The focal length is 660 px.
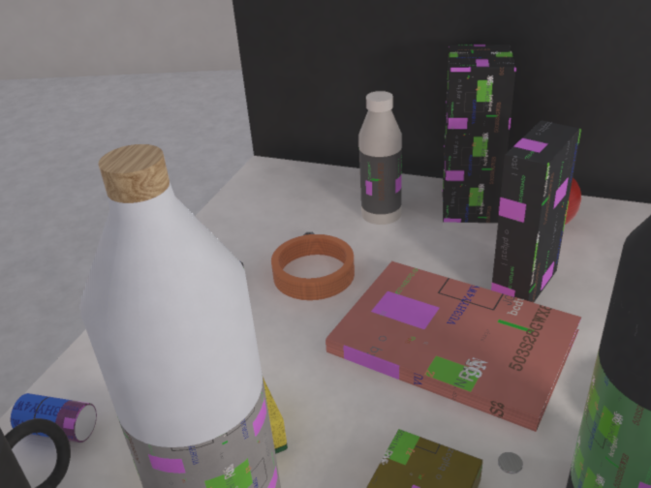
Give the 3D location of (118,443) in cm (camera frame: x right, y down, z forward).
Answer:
(-17.6, 17.0, 56.7)

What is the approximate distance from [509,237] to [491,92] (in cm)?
17.8

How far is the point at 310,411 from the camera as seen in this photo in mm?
581

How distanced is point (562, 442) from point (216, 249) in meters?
0.354

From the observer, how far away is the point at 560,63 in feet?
2.587

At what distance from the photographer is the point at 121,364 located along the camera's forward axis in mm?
336

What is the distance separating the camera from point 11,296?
2.034 m

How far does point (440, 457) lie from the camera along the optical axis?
0.501 metres

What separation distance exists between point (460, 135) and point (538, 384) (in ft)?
1.006

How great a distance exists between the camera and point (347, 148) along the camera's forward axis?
96.1cm

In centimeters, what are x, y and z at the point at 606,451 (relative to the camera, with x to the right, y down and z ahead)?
(17.5, 12.9, 40.5)

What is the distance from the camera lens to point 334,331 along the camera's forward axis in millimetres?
639

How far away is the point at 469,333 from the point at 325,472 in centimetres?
19.4

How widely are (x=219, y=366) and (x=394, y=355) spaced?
0.944 ft

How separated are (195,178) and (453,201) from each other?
191.8cm

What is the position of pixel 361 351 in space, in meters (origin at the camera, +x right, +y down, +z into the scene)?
(0.034, 0.101, 0.614)

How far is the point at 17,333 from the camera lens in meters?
1.890

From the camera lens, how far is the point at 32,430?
0.472 metres
